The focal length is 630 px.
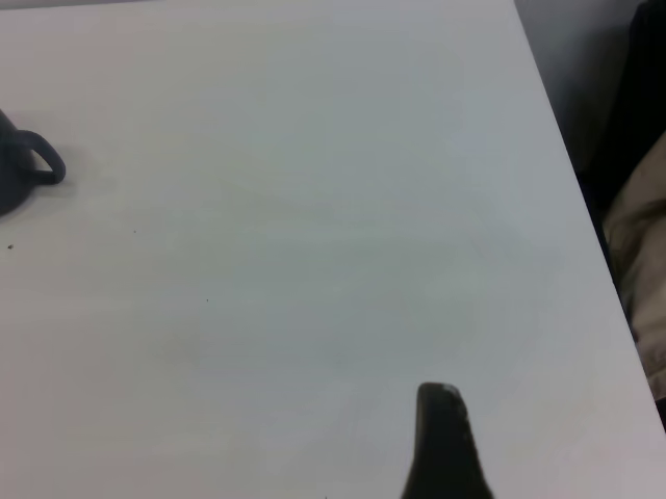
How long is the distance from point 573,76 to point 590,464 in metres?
0.631

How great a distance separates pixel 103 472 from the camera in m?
0.450

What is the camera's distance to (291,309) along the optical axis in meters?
0.516

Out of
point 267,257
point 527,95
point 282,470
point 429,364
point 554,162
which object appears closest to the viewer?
point 282,470

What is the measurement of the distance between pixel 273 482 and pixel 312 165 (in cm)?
28.7

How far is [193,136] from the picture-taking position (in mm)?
614

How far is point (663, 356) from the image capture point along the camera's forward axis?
60.5cm

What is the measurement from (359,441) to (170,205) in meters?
0.269

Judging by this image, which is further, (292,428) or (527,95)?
(527,95)

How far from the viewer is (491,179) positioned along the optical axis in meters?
0.584

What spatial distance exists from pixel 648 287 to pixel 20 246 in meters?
0.603

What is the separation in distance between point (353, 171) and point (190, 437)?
276mm

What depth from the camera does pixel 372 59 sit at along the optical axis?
2.189 ft

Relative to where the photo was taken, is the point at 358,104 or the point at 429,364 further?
the point at 358,104

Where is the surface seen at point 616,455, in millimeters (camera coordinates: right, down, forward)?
(205, 143, 452)

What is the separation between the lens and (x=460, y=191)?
0.576m

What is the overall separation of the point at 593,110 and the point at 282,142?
1.885ft

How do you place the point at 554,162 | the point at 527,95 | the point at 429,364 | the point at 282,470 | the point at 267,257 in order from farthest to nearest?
the point at 527,95 → the point at 554,162 → the point at 267,257 → the point at 429,364 → the point at 282,470

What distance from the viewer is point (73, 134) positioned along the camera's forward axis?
61.7 cm

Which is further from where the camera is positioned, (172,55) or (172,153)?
(172,55)

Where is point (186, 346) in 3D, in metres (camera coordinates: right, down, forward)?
(-0.111, 0.073, 0.500)

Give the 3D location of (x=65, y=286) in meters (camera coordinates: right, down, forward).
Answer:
(-0.218, 0.026, 0.530)

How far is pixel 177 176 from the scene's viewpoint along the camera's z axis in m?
0.589
